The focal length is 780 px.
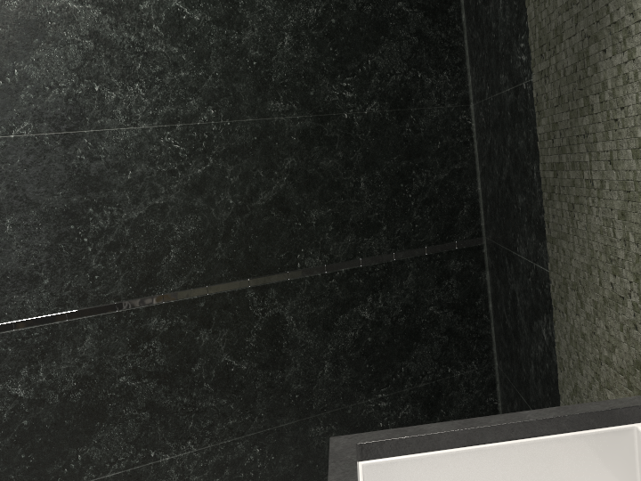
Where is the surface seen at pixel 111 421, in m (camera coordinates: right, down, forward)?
(-0.67, 0.59, 2.61)

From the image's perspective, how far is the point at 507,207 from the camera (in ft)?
8.81

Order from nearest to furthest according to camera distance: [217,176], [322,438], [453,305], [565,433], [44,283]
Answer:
1. [565,433]
2. [44,283]
3. [217,176]
4. [322,438]
5. [453,305]

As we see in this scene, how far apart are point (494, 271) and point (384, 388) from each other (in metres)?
0.64

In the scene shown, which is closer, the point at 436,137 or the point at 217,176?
the point at 217,176

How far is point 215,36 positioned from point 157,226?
669 millimetres

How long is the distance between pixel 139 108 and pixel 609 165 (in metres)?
1.59

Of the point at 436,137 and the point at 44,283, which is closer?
the point at 44,283

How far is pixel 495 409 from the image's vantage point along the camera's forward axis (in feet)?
10.7

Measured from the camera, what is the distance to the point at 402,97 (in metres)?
3.02

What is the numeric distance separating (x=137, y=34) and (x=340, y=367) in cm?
136

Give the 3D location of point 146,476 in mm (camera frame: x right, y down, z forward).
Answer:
(-570, 783, 2666)

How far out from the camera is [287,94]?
282 cm

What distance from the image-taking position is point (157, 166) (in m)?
2.64

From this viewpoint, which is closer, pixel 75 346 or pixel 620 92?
pixel 620 92

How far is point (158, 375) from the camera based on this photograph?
267 centimetres

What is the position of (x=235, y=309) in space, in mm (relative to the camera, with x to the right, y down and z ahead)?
(-291, 241, 2771)

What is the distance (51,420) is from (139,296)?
46cm

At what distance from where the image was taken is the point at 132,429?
8.66ft

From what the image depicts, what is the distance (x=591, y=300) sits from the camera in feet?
5.89

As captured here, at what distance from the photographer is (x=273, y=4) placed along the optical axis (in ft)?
9.13

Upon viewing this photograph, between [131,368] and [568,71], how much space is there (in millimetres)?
1674

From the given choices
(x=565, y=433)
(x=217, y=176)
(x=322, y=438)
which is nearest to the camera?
(x=565, y=433)
